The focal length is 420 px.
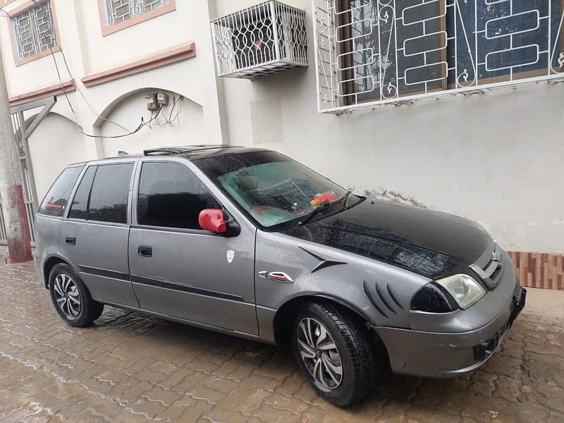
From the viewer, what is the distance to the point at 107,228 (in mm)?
3904

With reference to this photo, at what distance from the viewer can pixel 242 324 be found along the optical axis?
10.2ft

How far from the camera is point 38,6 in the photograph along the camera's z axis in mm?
9469

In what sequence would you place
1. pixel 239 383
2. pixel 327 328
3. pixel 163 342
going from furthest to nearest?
pixel 163 342
pixel 239 383
pixel 327 328

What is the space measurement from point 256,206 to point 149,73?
18.2 ft

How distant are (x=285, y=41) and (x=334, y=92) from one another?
91 centimetres

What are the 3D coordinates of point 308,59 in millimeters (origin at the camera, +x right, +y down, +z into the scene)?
(361, -2074, 5793)

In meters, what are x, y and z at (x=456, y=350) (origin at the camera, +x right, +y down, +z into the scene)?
(0.96, 0.77, 2.34)

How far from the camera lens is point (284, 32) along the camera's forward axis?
5387 millimetres

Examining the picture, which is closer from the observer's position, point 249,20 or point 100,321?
point 100,321

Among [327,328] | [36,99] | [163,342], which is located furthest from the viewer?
[36,99]

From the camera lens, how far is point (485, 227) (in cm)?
482

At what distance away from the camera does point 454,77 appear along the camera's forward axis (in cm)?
495

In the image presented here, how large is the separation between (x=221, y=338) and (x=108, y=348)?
1.08 metres

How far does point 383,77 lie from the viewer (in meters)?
5.34

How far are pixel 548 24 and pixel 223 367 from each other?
4496 mm

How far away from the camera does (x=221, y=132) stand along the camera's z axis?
6785mm

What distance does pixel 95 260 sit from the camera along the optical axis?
158 inches

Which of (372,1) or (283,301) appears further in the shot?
(372,1)

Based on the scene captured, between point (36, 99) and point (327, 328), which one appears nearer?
point (327, 328)

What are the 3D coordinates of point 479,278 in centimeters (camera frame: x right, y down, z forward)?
(119, 41, 257)

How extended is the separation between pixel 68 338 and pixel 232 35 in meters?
4.31

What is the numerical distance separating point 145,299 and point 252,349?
1.03 metres
